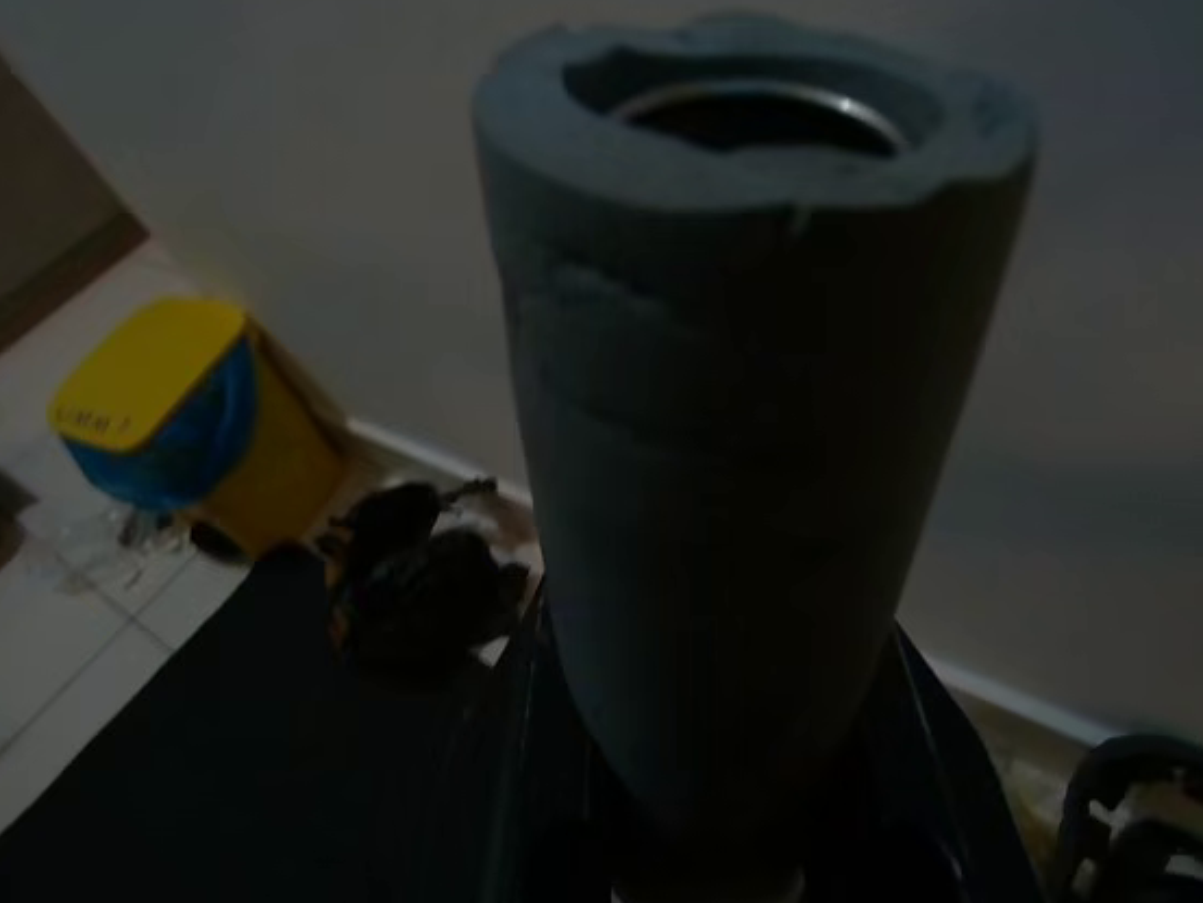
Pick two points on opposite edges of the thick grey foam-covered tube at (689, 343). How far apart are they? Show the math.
Real span ≈ 5.2 cm
Endpoints: (579, 709), (787, 24)
Span in the image = sqrt((787 - 579)^2 + (709 - 24)^2) = 716 px
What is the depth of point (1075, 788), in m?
0.579
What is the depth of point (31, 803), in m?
0.901
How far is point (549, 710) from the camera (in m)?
0.066
